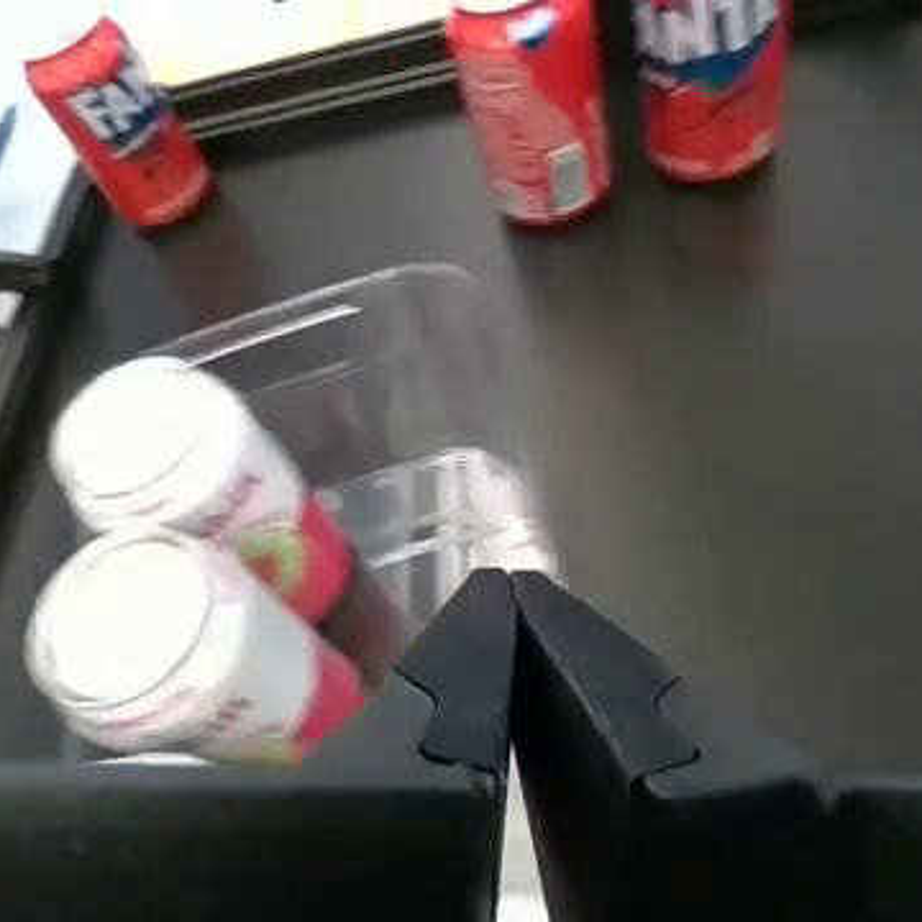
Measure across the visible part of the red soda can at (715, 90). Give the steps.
True span ≈ 6.4 cm
Edges: (644, 90), (779, 90)
Span in pixels = 779 - 644 = 135 px
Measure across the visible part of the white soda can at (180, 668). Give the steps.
True span ≈ 6.0 cm
Edges: (107, 750), (257, 585)
Span in pixels = sqrt((257 - 107)^2 + (750 - 585)^2) = 223 px
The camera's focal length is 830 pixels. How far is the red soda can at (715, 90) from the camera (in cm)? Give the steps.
Distance = focal length * true span / span in pixels = 830 * 6.4 / 135 = 39.3 cm
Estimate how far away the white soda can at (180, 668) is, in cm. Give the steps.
Distance = focal length * true span / span in pixels = 830 * 6.0 / 223 = 22.3 cm
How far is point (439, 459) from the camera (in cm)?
39.1
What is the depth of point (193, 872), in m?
0.035
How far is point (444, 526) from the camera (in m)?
0.371
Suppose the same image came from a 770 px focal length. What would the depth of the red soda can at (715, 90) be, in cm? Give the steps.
Distance = focal length * true span / span in pixels = 770 * 6.4 / 135 = 36.5 cm
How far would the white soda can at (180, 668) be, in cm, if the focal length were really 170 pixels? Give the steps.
Distance = focal length * true span / span in pixels = 170 * 6.0 / 223 = 4.6 cm
